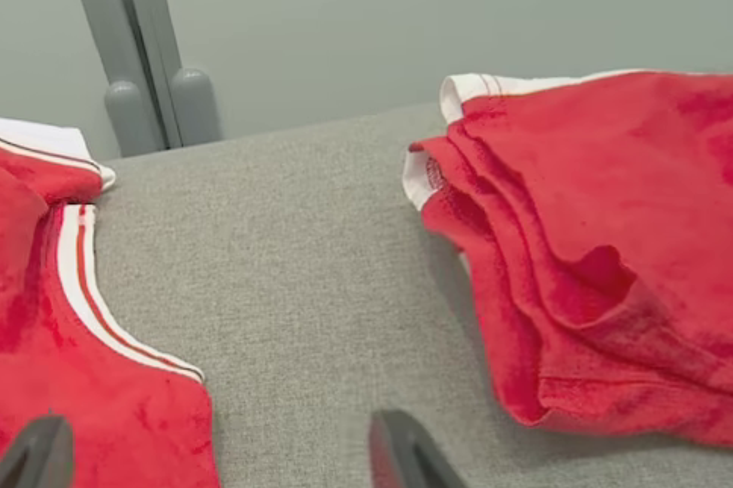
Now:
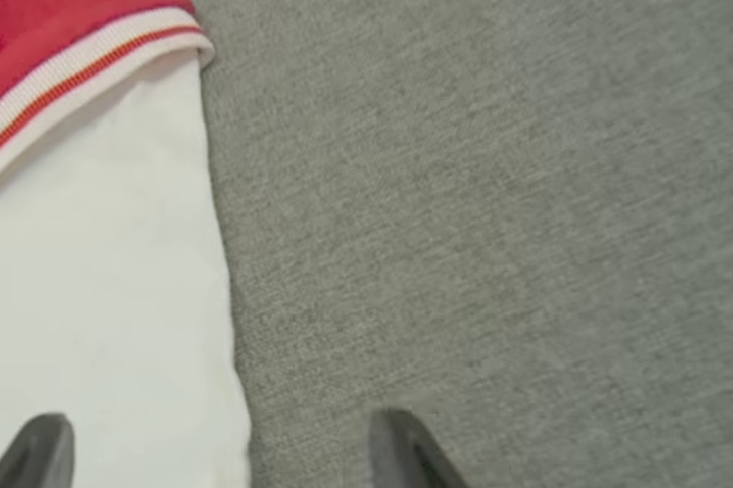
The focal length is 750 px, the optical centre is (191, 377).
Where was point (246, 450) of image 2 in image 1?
out of view
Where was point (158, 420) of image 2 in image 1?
out of view
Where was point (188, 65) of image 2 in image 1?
out of view
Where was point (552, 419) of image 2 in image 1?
out of view
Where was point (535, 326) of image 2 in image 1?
out of view
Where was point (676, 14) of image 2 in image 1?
out of view
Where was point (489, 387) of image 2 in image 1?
out of view
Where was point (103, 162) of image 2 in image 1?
out of view
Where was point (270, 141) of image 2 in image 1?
out of view
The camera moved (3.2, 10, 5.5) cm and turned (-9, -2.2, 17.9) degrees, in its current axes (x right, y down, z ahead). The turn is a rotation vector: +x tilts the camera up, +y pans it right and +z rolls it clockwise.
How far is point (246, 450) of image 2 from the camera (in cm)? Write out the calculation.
Same point in image 1: out of view, so can't triangulate
Depth: about 13.9 cm
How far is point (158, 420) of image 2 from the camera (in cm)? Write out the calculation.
Same point in image 1: out of view, so can't triangulate
Depth: about 14.6 cm
